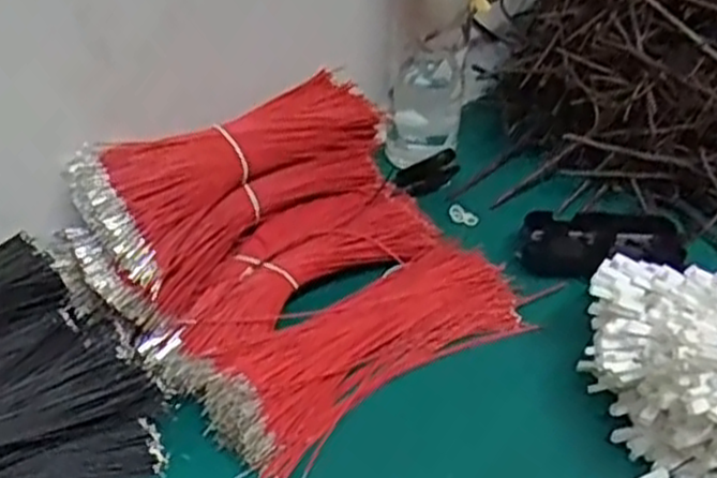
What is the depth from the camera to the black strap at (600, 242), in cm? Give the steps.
Edges: (517, 246), (685, 251)
Real size across the view ≈ 12.2 cm
Apparent size = sqrt((685 - 517)^2 + (251 - 246)^2) = 168 px
Focal length ≈ 830 px
Depth = focal length * real size / apparent size = 830 * 12.2 / 168 = 60.3 cm
